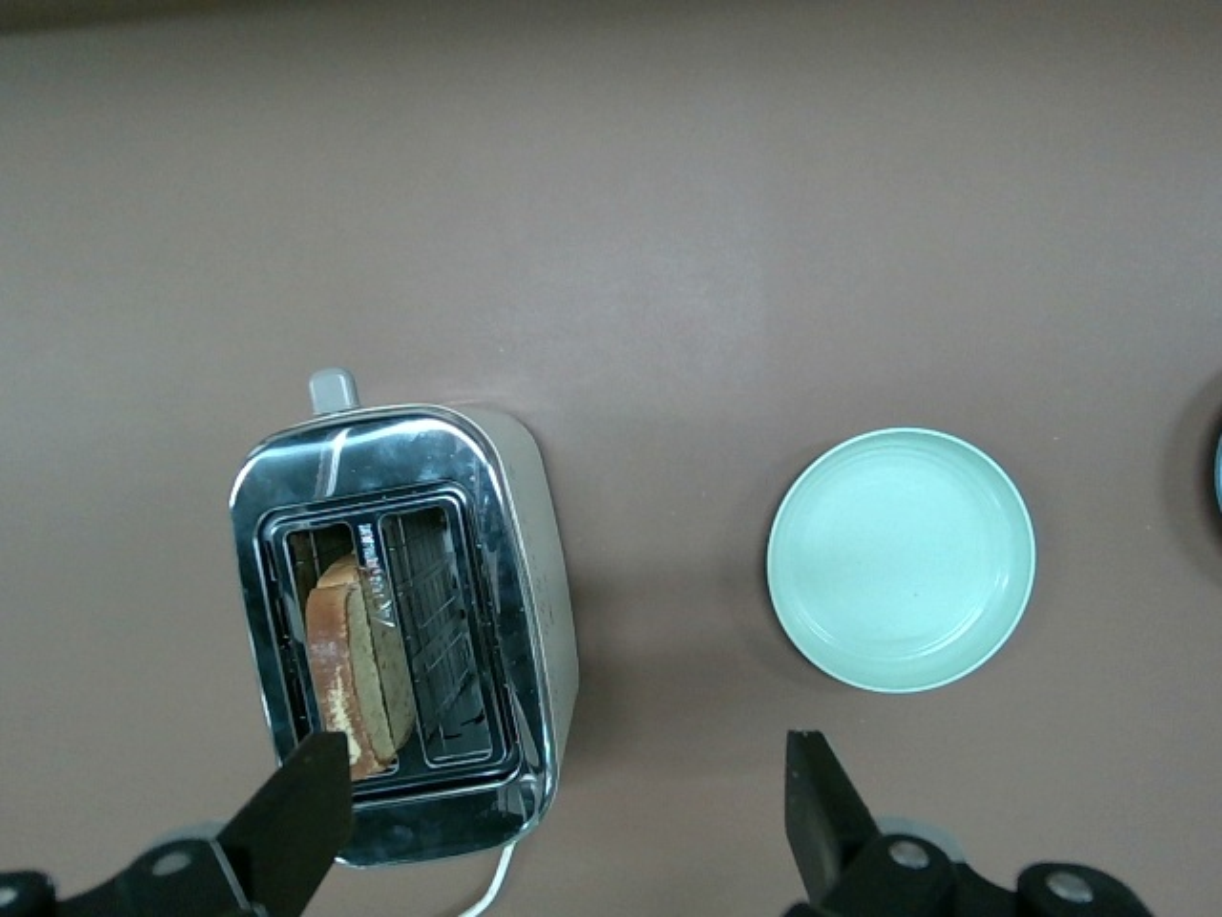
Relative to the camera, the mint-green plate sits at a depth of 56 cm.
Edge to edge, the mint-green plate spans 20 cm.
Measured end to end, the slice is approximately 11 cm.
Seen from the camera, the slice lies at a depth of 36 cm.
